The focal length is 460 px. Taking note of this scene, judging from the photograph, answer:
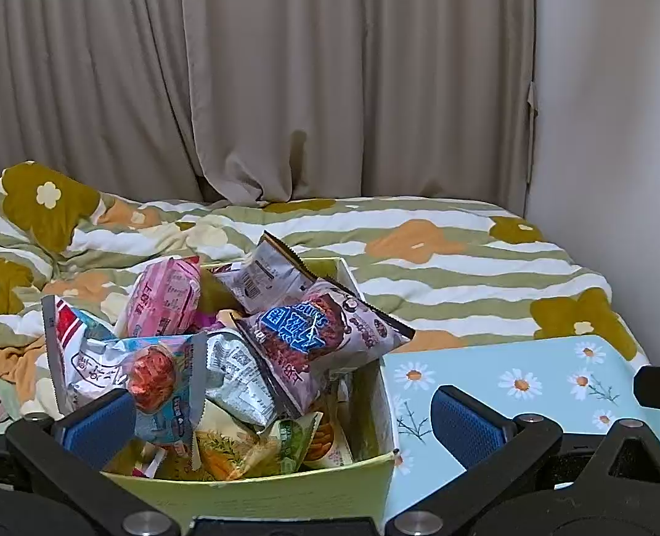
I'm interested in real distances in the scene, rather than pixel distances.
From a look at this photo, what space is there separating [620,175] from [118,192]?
1.686 metres

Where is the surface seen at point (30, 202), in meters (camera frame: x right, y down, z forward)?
(-0.825, -0.194, 1.074)

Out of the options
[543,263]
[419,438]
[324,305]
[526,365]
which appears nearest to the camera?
[324,305]

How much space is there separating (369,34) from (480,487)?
1.620 meters

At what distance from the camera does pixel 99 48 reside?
1272 millimetres

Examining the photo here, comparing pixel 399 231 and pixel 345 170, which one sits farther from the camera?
pixel 345 170

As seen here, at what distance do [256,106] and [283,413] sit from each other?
128.3cm

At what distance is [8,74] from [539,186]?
1.978 metres

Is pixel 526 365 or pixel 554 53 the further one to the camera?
pixel 554 53

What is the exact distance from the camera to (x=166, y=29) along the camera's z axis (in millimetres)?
1266

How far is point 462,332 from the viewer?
949 mm

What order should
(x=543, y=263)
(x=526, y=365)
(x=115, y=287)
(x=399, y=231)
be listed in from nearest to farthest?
(x=526, y=365), (x=115, y=287), (x=543, y=263), (x=399, y=231)

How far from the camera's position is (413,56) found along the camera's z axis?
1.457m

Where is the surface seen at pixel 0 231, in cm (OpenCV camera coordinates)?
(-92.8, -11.6, 105.8)

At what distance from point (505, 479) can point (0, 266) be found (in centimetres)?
124.1

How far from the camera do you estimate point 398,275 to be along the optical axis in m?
1.116

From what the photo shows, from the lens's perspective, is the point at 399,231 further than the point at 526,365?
Yes

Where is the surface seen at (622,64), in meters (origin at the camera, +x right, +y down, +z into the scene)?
(0.859, -0.588, 1.035)

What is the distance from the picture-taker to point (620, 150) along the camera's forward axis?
1.118 metres

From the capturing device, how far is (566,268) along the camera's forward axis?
1.149m

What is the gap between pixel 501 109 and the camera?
1.578m

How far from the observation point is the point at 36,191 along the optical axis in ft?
3.547

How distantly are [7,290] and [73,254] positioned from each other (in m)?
0.250
